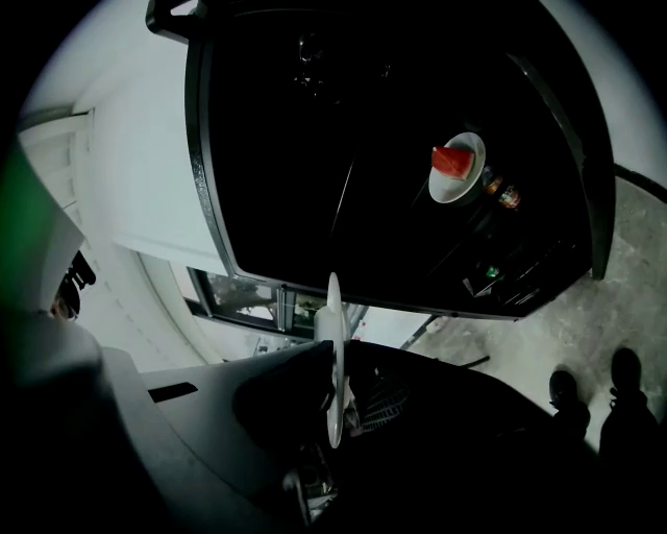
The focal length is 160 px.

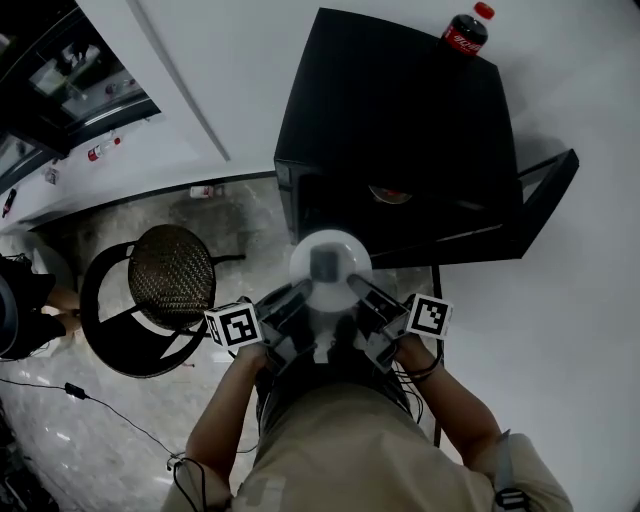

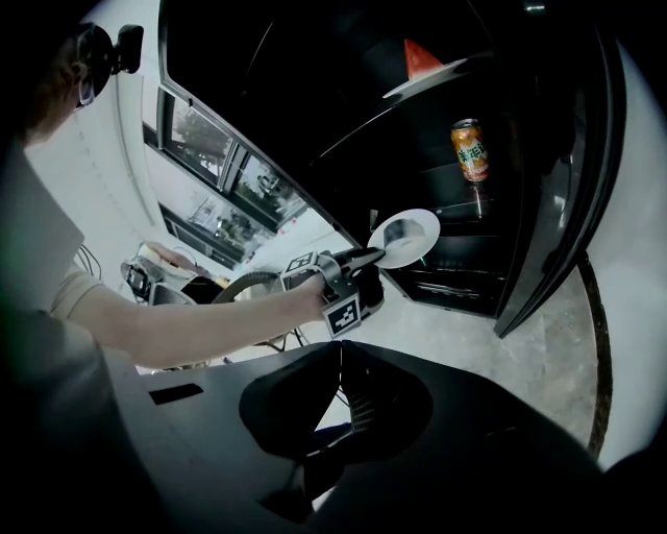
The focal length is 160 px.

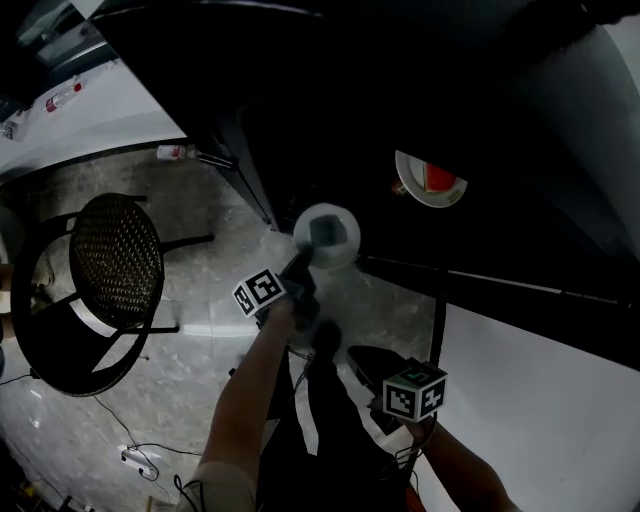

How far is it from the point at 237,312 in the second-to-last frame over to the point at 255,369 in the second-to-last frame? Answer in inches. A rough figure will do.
Approximately 6 in.
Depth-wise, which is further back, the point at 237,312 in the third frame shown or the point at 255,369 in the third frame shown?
The point at 237,312 in the third frame shown.
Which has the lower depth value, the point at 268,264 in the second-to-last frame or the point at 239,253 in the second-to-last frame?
The point at 268,264 in the second-to-last frame.
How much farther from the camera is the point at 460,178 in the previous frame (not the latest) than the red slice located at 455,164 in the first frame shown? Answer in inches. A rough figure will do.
5 in.
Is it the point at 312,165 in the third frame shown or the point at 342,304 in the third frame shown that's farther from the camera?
The point at 312,165 in the third frame shown.
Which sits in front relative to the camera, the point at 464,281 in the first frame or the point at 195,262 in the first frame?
The point at 464,281 in the first frame.
